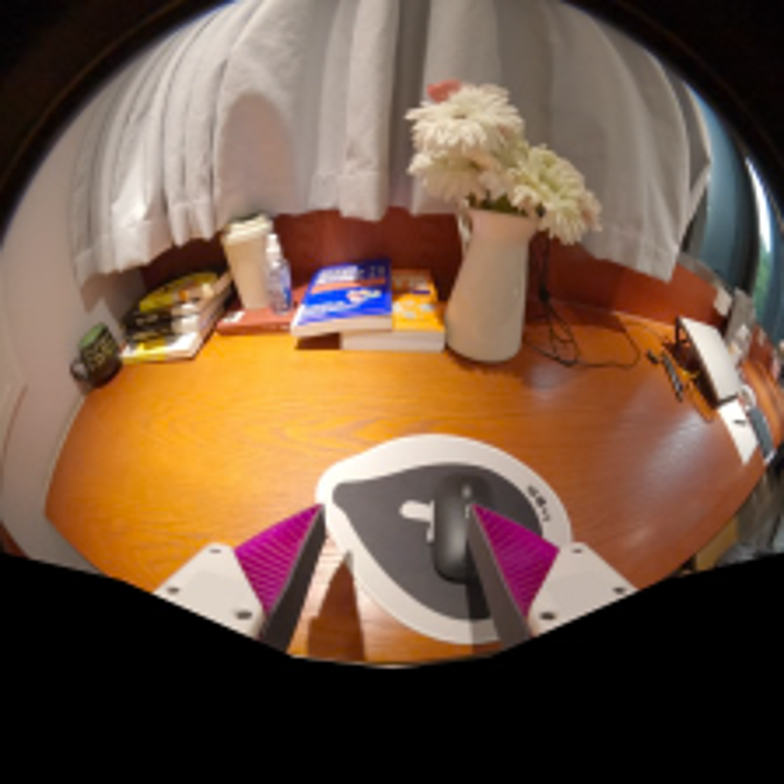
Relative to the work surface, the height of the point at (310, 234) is 0.12m.
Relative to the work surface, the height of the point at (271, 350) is 0.00m.
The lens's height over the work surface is 0.28m.
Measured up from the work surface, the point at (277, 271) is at 0.10m.
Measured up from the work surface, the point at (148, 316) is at 0.07m.
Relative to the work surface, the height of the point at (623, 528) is 0.00m.
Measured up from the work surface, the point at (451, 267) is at 0.05m.
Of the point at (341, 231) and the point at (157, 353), the point at (341, 231) is higher.
